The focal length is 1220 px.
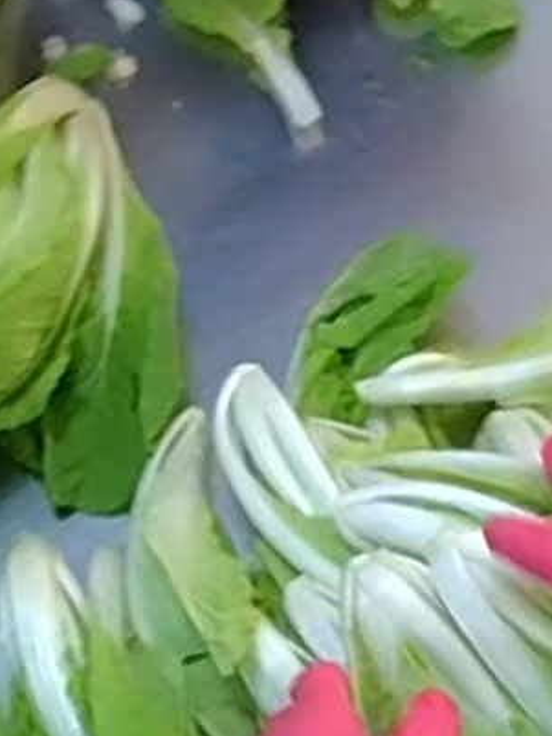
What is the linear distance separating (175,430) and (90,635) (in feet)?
0.392

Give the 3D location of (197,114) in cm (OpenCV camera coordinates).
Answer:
(-5.2, -16.7, 82.3)

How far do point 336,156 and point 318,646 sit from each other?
37.4 centimetres

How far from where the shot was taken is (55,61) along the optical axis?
85.3 centimetres

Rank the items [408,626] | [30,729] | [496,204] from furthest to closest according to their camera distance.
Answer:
[496,204], [30,729], [408,626]

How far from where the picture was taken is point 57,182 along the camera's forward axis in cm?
72.1

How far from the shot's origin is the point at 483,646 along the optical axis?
1.538 feet

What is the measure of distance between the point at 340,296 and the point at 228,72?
234 mm

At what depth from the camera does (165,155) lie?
0.806 metres

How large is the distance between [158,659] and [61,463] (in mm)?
146

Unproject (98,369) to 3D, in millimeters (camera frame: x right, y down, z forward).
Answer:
(-99, 1, 680)

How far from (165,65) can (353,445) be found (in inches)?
14.50

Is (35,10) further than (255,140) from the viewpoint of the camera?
Yes

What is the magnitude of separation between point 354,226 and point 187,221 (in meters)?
0.106

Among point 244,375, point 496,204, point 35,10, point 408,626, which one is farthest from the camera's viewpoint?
point 35,10

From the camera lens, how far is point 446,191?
2.508 ft

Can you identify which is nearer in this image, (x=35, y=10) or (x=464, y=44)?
(x=464, y=44)

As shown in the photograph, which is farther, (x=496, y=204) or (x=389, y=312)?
(x=496, y=204)

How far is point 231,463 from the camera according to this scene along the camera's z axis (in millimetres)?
593

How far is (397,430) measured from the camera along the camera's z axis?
0.623m

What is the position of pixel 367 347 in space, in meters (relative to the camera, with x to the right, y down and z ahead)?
(0.048, -0.010, 0.646)

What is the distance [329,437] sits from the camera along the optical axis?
614mm

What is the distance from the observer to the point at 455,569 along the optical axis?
47.6cm
